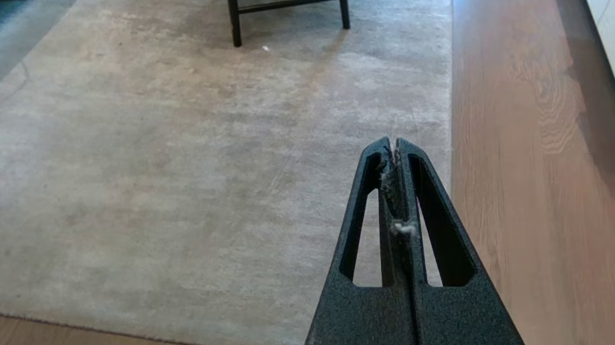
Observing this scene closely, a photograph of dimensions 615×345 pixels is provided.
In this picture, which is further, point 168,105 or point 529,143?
point 168,105

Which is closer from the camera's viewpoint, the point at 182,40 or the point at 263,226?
the point at 263,226

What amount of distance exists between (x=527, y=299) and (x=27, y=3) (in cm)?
202.4

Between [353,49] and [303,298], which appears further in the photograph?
[353,49]

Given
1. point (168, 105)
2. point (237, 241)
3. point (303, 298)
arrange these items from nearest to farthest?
1. point (303, 298)
2. point (237, 241)
3. point (168, 105)

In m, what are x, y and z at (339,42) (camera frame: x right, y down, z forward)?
(0.119, -0.463, 1.540)

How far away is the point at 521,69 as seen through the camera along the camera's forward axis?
140.7 cm

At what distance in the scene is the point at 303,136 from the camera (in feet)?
4.18

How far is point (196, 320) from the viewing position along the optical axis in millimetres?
969

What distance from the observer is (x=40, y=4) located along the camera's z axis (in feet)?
5.85

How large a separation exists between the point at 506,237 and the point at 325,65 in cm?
80.6

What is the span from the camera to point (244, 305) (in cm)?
97.8

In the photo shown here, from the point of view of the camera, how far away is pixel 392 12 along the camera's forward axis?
5.394ft

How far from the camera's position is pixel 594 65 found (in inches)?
55.14

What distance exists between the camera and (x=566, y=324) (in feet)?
2.89

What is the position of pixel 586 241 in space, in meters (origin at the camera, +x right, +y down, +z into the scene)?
(0.687, 0.171, 0.993)

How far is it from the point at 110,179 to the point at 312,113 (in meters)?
0.58

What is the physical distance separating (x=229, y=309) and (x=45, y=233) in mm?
516

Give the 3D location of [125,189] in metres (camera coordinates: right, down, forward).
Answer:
(-0.474, 0.044, 1.199)

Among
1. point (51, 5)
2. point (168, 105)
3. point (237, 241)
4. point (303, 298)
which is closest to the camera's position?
point (303, 298)

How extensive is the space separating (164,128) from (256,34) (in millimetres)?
515

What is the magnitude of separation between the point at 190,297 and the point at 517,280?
747mm

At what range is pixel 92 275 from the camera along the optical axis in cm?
105.2
